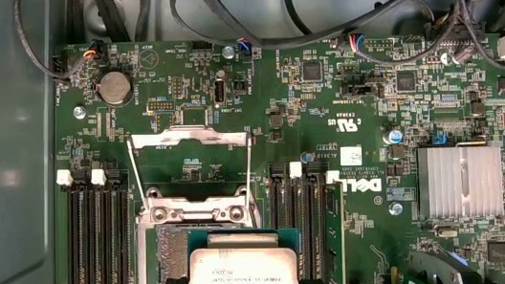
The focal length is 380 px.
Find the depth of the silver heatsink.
About 219 mm
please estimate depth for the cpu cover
About 233 mm
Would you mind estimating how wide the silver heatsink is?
About 47 mm
